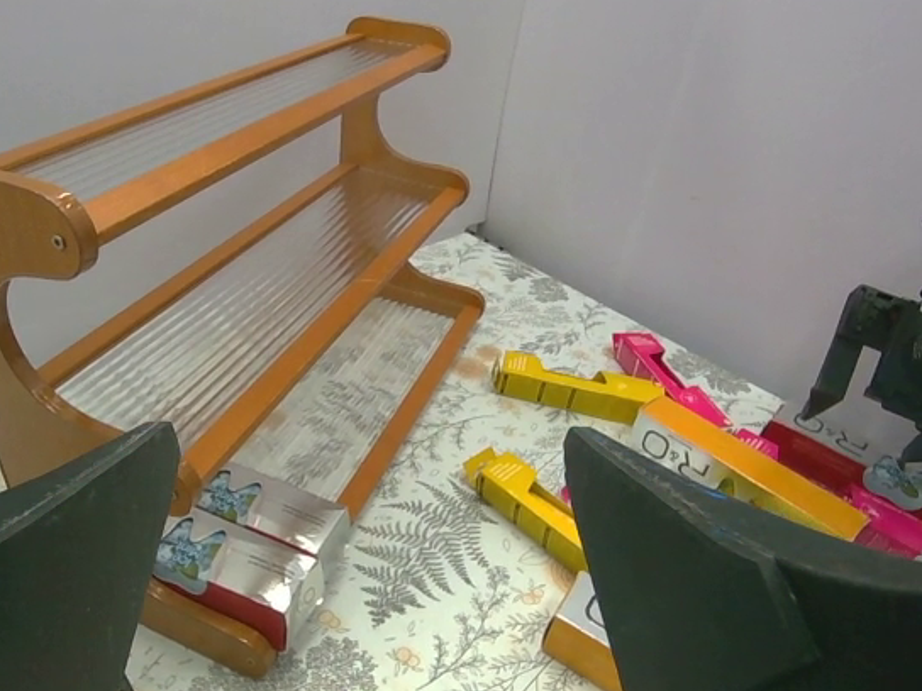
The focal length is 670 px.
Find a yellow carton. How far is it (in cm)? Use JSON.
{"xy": [612, 397], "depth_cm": 64.4}
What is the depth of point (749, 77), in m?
0.674
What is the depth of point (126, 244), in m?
0.655
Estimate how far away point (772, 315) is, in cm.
73.4
